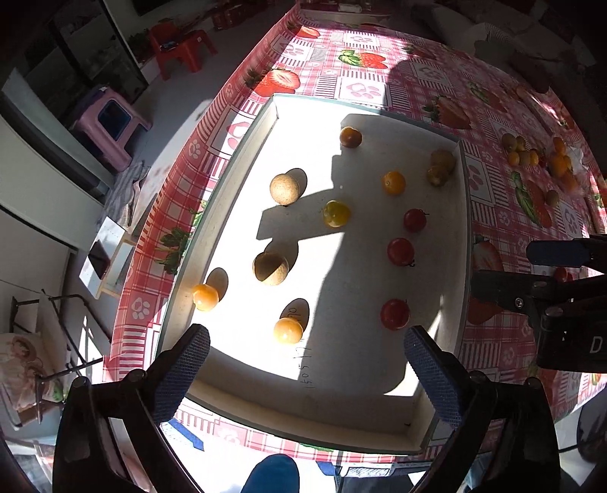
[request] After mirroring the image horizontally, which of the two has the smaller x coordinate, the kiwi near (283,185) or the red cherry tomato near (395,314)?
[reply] The red cherry tomato.
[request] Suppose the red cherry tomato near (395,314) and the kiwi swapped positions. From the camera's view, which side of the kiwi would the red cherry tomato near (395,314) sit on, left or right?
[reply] Left.
